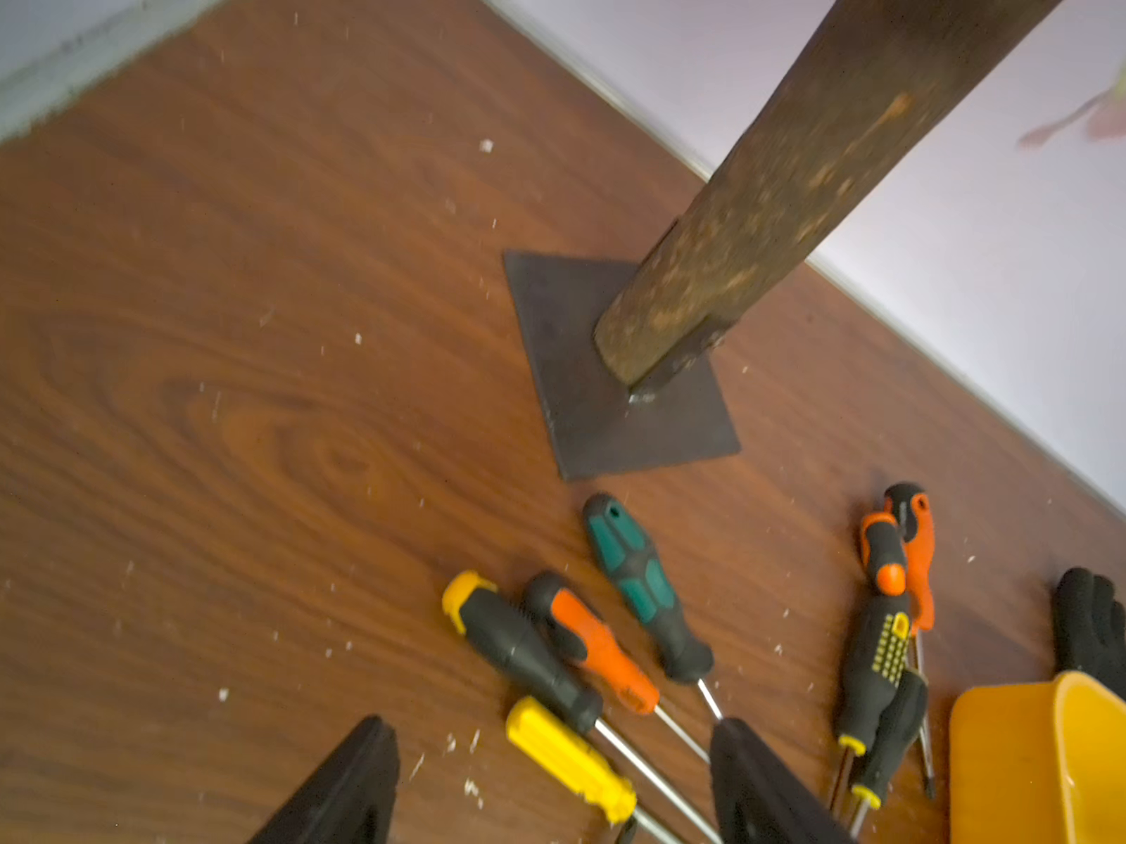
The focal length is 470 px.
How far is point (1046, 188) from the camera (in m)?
0.379
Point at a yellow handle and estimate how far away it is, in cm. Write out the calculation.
Location: (564, 760)
Opposite edges: (510, 711), (633, 811)
Size in the image = sqrt((633 - 510)**2 + (811 - 711)**2) = 159 px
Physical size ~ 7.3 cm
Depth = focal length * physical size / size in the image = 470 * 7.3 / 159 = 21.6 cm
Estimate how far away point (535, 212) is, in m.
0.338
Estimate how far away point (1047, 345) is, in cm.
46.7
